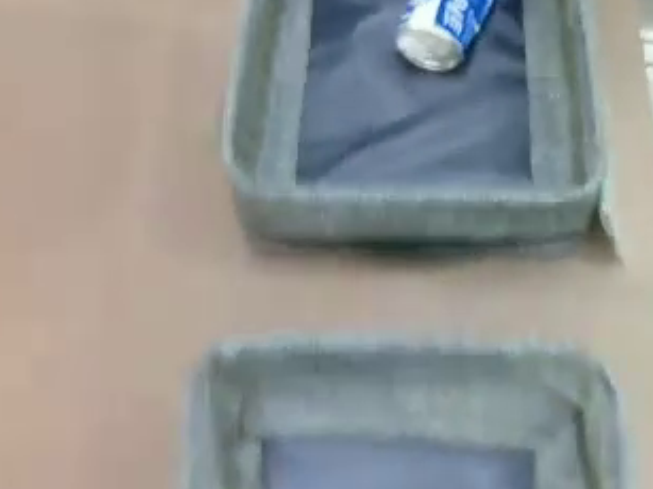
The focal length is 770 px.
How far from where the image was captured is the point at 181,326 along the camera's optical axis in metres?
0.49

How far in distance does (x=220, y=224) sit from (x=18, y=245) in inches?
6.01

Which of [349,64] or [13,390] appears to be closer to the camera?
[13,390]

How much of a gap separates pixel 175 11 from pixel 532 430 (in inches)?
16.63

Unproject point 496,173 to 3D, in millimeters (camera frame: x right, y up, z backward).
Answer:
(113, 48, -506)

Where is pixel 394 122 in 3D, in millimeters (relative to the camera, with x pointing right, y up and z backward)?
(46, 85, -530)

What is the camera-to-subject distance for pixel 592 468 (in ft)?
1.30

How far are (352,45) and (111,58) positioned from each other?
7.56 inches

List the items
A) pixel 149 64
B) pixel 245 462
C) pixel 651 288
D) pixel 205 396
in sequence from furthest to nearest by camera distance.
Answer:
pixel 149 64 > pixel 651 288 > pixel 245 462 > pixel 205 396

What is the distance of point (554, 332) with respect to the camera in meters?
0.47

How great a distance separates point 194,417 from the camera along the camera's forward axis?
35.6cm

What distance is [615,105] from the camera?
1.726ft

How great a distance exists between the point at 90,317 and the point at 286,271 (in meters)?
0.14

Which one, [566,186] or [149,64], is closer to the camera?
[566,186]

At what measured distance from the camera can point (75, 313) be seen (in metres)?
0.50

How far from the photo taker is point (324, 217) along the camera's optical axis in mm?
442

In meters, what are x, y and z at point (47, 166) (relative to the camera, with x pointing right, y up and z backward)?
(-0.210, 0.060, -0.555)

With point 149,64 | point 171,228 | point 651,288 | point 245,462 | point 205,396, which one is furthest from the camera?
point 149,64

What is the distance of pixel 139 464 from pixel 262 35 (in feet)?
0.97

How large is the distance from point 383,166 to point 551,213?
5.31 inches

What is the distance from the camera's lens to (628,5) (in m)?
0.56

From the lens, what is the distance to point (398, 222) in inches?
17.34

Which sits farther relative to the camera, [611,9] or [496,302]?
[611,9]
